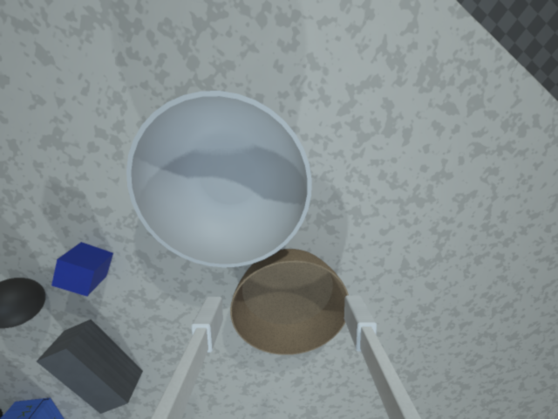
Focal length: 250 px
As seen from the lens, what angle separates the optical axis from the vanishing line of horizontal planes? 68 degrees
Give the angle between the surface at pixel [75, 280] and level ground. 0 degrees
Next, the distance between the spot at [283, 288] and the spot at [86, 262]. 178 mm
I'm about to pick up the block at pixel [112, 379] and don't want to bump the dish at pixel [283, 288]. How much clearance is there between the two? 146 mm
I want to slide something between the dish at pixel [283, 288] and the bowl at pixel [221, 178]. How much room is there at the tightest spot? 13 mm
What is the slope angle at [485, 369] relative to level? 0 degrees
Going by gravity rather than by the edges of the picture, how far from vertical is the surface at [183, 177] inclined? 58 degrees
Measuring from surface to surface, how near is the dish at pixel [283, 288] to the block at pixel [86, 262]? 117 mm
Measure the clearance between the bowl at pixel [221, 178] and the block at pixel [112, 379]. 154 mm
